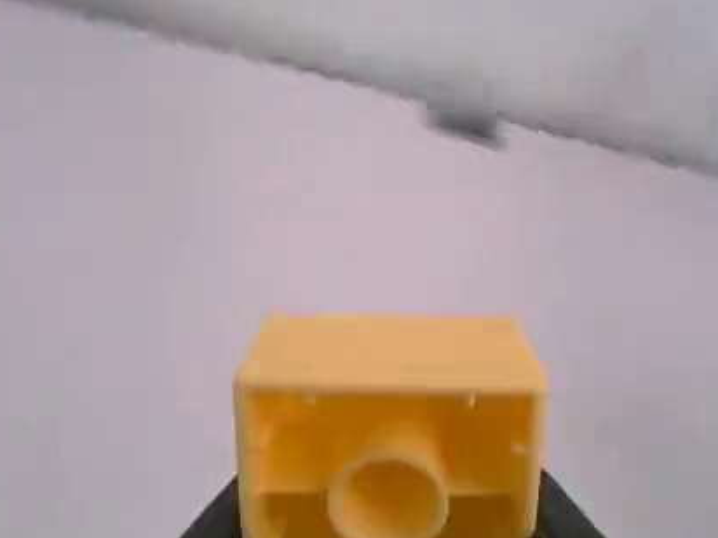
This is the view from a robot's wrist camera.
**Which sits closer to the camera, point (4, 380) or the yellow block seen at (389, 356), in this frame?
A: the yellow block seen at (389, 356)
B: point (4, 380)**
A

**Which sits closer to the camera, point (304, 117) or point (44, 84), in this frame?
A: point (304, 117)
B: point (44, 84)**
B

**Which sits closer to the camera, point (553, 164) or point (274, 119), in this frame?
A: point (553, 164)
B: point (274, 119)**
B

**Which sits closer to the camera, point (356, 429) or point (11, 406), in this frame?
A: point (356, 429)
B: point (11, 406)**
A

